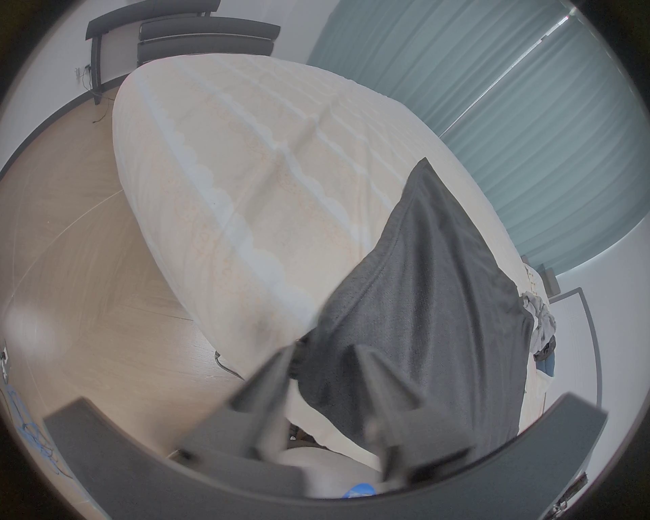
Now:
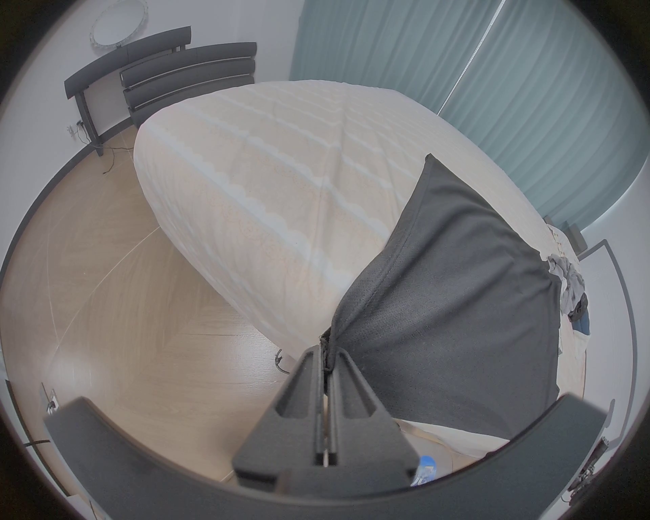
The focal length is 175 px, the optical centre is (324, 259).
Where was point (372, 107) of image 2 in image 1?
[371, 105]
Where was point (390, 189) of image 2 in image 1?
[364, 175]
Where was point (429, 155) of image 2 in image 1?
[423, 160]
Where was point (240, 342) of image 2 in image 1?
[181, 326]
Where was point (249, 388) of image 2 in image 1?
[183, 378]
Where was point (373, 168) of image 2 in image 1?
[350, 150]
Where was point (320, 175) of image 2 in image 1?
[279, 139]
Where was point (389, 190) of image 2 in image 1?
[363, 176]
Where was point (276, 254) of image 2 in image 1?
[187, 213]
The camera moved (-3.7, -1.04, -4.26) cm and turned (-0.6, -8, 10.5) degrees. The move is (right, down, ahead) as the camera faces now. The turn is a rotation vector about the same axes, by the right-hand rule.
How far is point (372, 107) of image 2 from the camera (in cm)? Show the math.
In image 1: (371, 105)
Lens distortion: too large to triangulate
Depth ≈ 39.6 cm
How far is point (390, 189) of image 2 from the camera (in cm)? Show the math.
In image 1: (364, 175)
Lens distortion: small
With the camera's turn undone = (364, 175) rotated by (0.6, 8, -10.5) degrees = (374, 161)
Shift in y = 161 - 189 = -28 px
Pixels from centre = 161 - 259 = -98 px
Depth = (focal length · move down - pixels from centre · move ahead) / shift = (175 · (-1.04) - (-98) · (-4.26)) / (-28) = (-182 - 417.48) / (-28) = -599.48 / (-28) = 21.4 cm
